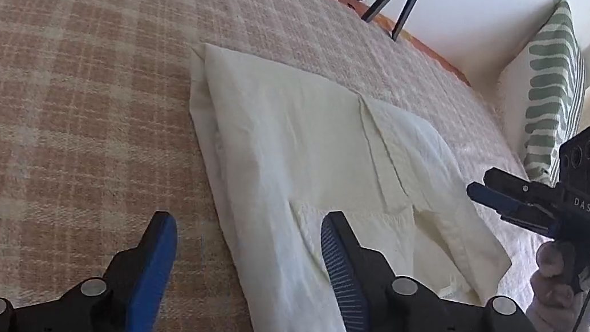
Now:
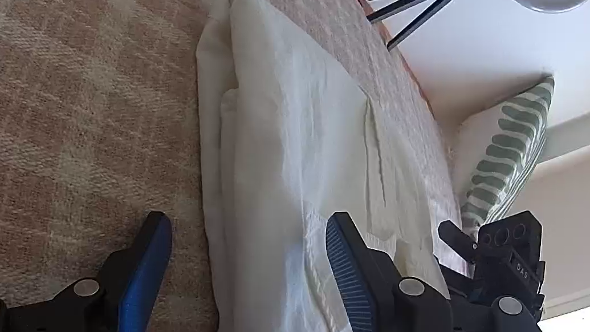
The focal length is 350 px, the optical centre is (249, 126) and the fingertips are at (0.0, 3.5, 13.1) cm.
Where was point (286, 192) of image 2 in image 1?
[269, 194]
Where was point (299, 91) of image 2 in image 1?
[272, 114]
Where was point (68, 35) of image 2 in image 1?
[87, 130]
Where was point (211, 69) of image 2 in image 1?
[203, 120]
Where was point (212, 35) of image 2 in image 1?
[197, 93]
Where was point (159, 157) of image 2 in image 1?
[177, 197]
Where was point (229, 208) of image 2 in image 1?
[233, 219]
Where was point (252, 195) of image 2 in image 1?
[242, 209]
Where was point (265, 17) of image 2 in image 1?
[229, 65]
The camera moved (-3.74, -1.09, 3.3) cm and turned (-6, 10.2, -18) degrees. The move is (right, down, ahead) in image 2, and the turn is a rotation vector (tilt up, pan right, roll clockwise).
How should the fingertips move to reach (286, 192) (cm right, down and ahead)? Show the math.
In image 1: (269, 194)
Lens distortion: small
Corrected for the turn = (269, 194) rotated by (6, -10.2, 18) degrees = (191, 151)
Parallax in x = 191 - 286 = -95 px
Pixels from centre = 191 - 249 = -58 px
Depth = (focal length * move right - pixels from centre * move ahead) / parallax = (350 * (-3.74) - (-58) * 3.3) / (-95) = (-1309 - (-191.4)) / (-95) = -1117.6 / (-95) = 11.8 cm
Right of the camera = (x - centre x) * depth / focal length = (286 - 249) * 11.8 / 350 = 1.2 cm
Down from the camera = (y - centre y) * depth / focal length = (192 - 126) * 11.8 / 350 = 2.2 cm
Offset = (right, down, depth) - fingertips = (1.2, 2.2, 11.8) - (0.0, 3.5, 13.1) = (1.2, -1.3, -1.3) cm
Would closing now pinch that exact spot? maybe
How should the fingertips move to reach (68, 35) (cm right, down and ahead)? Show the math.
In image 1: (87, 130)
Lens distortion: large, but it mostly cancels out here
Corrected for the turn = (87, 130) rotated by (6, -10.2, 18) degrees = (16, 25)
Parallax in x = 16 - 68 = -52 px
Pixels from centre = 16 - 249 = -233 px
Depth = (focal length * move right - pixels from centre * move ahead) / parallax = (350 * (-3.74) - (-233) * 3.3) / (-52) = (-1309 - (-768.9)) / (-52) = -540.1 / (-52) = 10.4 cm
Right of the camera ~ -6.1 cm
Down from the camera ~ -3.1 cm
Offset = (right, down, depth) - fingertips = (-6.1, -3.1, 10.4) - (0.0, 3.5, 13.1) = (-6.1, -6.6, -2.7) cm
Would closing now pinch that exact spot? no
